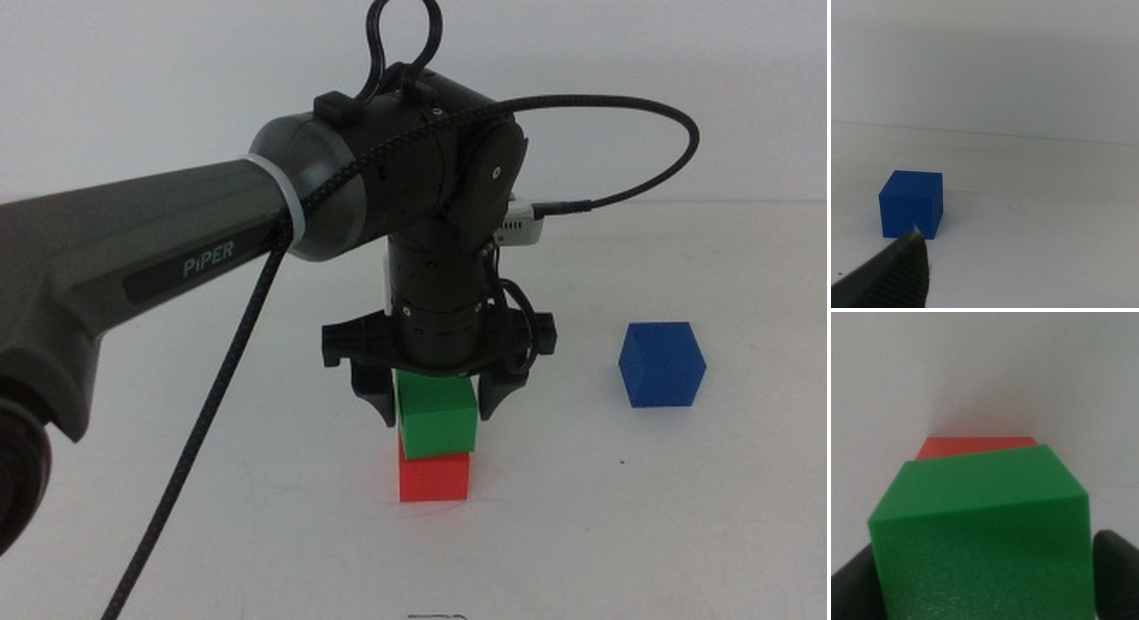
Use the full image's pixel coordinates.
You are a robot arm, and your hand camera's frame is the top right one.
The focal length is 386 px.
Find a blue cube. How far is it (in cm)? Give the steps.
Location: (910, 203)
Opposite edges: (878, 203), (943, 206)
Span in the image = √((943 - 878)² + (206 - 203)²) = 65 px
Real span ≈ 6.5 cm
Distance from the camera = focal length · real span / span in the image = 386 · 6.5 / 65 = 38.6 cm
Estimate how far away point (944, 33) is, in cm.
59.0
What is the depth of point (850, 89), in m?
0.635
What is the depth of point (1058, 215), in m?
0.451
